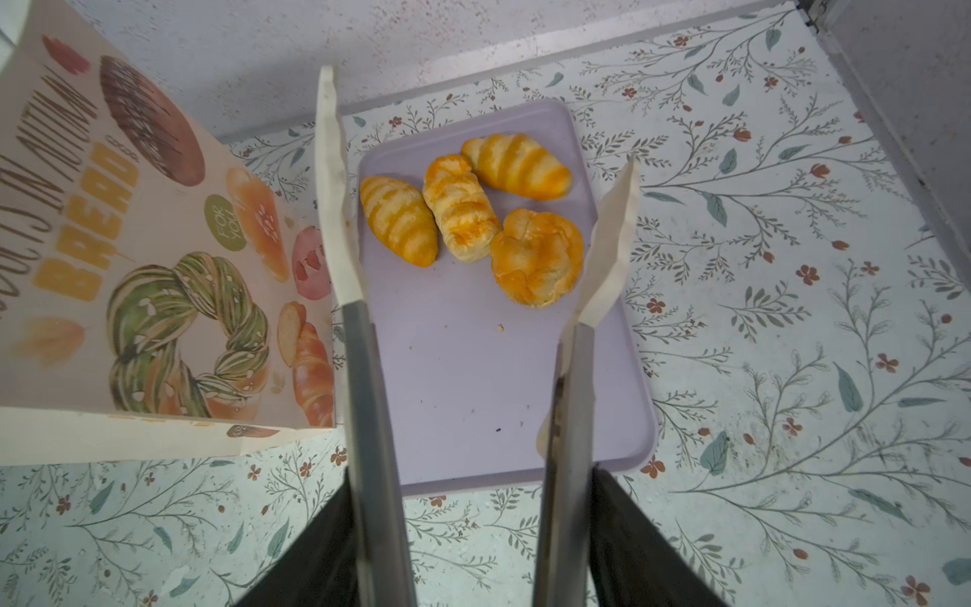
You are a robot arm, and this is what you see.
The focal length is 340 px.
Input: Straight-line distance, gripper fingertips to the round bun seen at 536,257?
1) 391 mm 2) 227 mm
Output: 2
